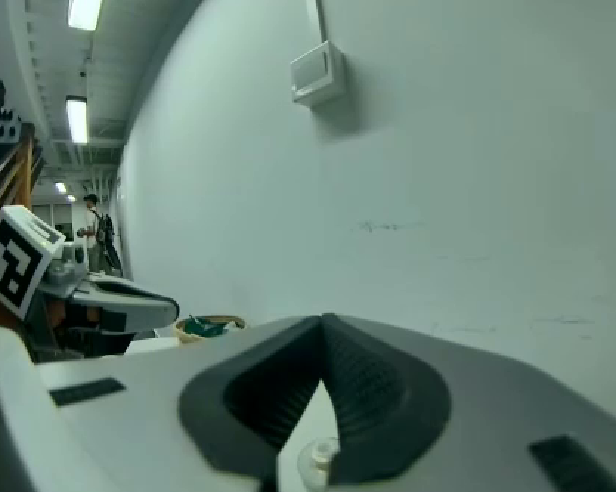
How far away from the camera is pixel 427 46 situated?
21.2cm

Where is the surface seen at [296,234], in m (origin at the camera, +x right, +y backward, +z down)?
(-0.024, -0.443, -0.023)

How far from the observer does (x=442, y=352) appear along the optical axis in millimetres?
72

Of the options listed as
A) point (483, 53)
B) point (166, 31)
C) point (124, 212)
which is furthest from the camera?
point (124, 212)

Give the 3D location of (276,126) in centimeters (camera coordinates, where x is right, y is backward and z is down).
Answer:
(-6.8, -42.8, -25.3)

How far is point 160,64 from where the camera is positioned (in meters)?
1.067

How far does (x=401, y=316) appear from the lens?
0.332 meters

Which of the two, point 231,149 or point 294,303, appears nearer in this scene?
point 294,303

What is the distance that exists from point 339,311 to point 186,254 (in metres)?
0.739

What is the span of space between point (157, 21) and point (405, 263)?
2.195 m

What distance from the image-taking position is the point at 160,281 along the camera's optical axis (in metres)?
1.313

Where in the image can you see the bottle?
(315,461)

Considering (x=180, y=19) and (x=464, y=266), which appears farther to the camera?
(x=180, y=19)

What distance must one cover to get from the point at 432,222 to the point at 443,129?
0.126 m

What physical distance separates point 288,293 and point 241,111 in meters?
0.469

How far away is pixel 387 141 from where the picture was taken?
0.290 meters

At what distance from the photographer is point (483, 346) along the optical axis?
256 millimetres

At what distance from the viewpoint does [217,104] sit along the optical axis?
1.894ft
